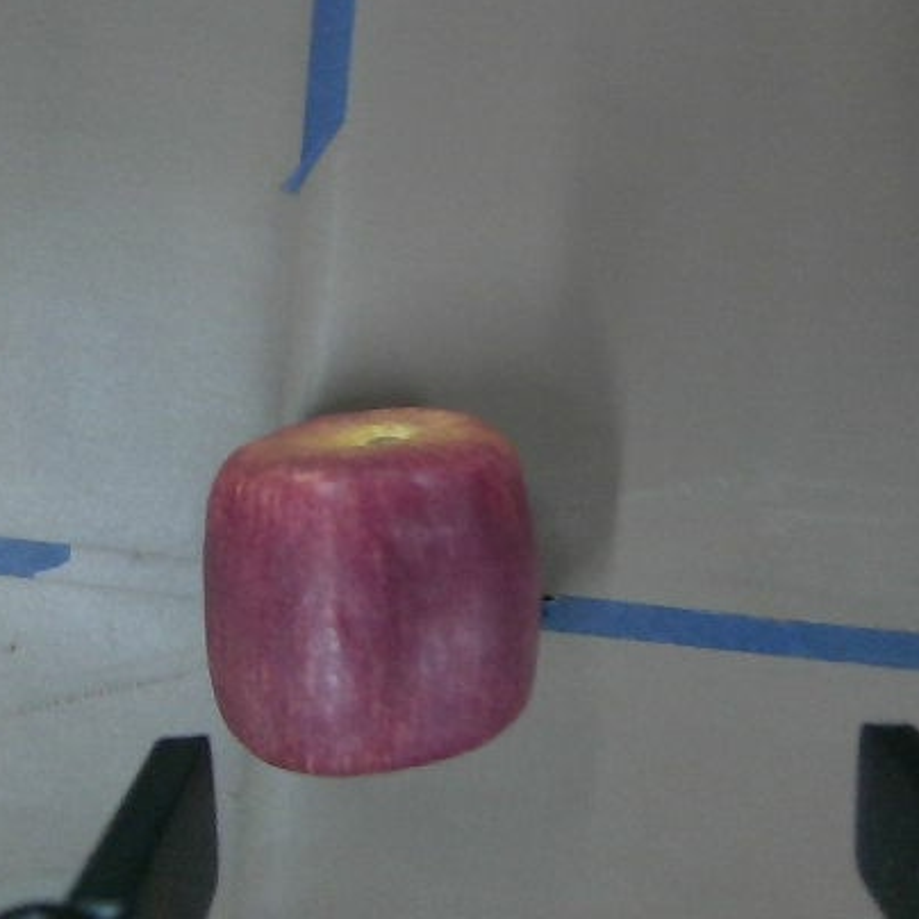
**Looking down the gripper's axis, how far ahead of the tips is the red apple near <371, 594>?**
4.2 cm

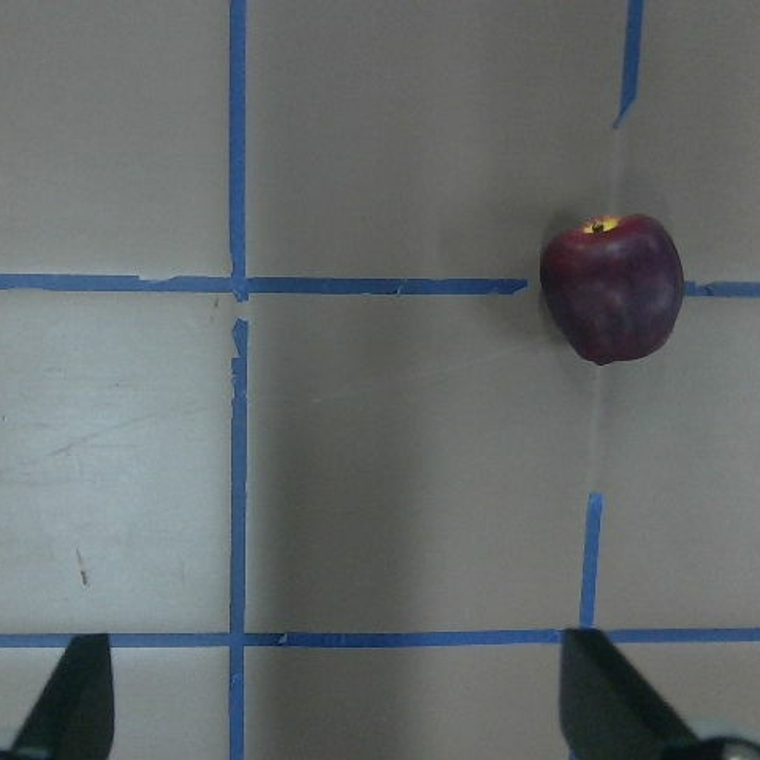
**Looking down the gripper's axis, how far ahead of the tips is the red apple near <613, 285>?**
26.0 cm

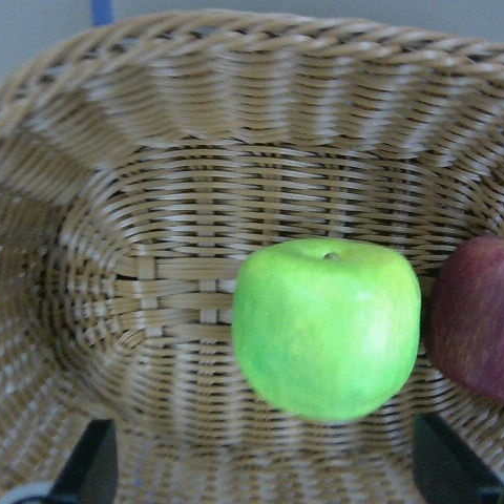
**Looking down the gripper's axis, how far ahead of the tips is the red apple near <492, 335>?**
4.7 cm

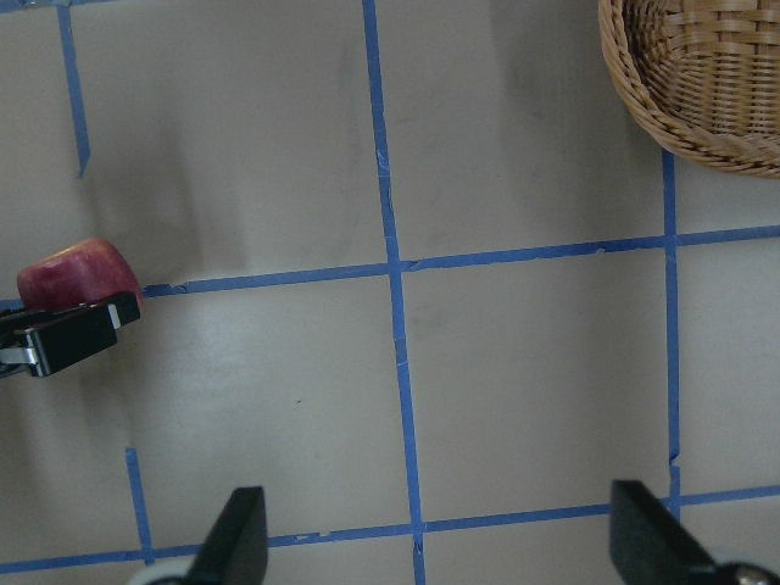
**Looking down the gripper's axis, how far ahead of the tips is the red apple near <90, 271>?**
25.3 cm

